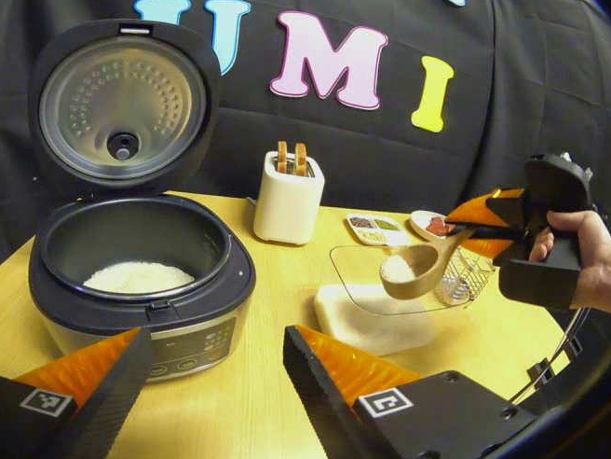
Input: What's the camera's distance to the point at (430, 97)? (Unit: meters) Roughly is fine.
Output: I'd say 0.86 meters.
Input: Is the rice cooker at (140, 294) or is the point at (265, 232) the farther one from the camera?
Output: The point at (265, 232), I'd say.
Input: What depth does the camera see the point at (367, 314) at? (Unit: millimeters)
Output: The camera is 433 millimeters from the point at (367, 314).
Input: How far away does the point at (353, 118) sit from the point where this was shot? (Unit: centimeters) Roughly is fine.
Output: About 82 centimeters from the camera.
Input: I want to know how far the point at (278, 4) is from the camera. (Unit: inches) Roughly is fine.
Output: 24 inches or so.
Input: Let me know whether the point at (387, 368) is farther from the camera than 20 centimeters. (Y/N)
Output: N.
